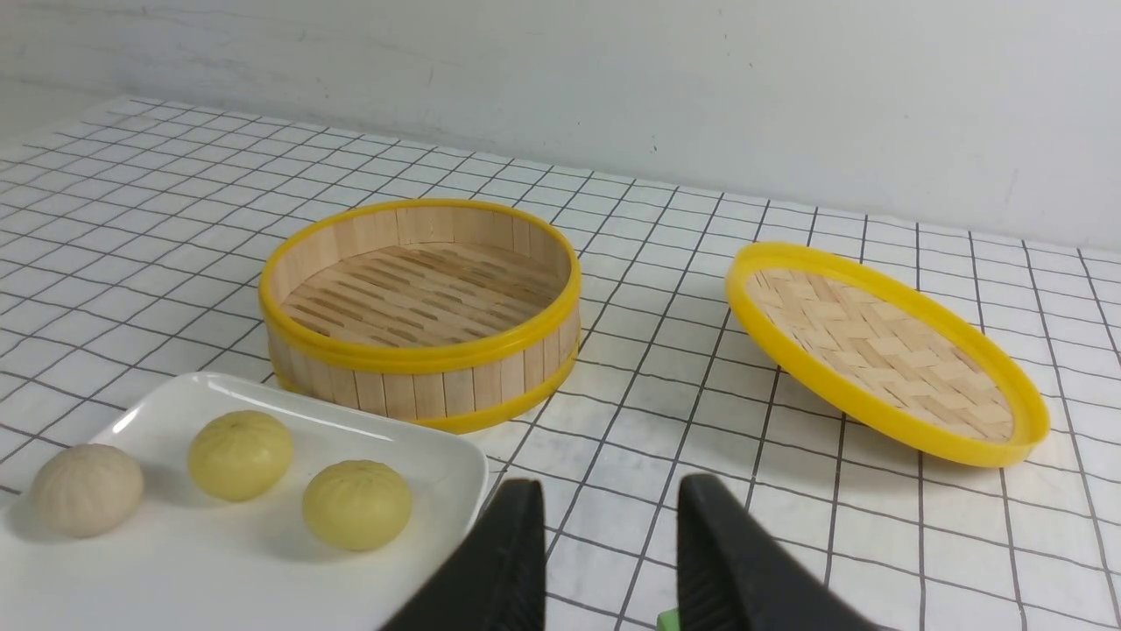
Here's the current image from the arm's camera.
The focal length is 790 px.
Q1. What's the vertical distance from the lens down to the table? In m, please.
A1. 0.340

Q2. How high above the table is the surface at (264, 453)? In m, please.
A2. 0.034

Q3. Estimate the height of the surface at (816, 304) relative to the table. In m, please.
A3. 0.034

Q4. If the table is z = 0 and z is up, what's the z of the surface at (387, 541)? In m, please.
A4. 0.017

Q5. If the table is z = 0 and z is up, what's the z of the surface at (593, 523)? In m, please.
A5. 0.000

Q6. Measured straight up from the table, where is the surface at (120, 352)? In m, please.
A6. 0.000

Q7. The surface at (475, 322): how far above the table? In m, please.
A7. 0.027

